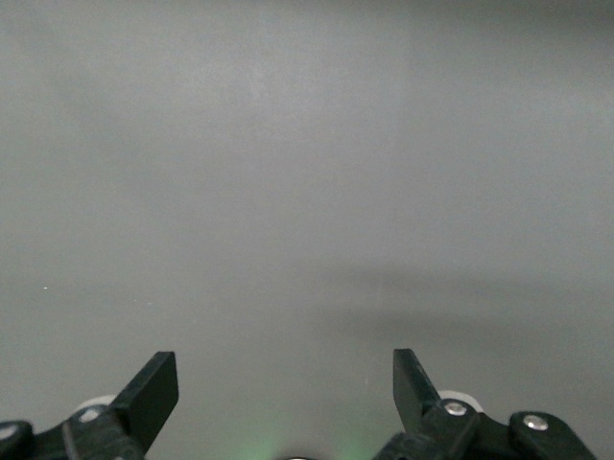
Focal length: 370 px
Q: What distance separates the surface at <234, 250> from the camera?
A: Looks like 23.5 inches.
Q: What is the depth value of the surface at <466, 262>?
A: I'd say 22.4 inches.
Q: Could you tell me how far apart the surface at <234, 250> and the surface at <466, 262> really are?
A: About 14.3 inches.
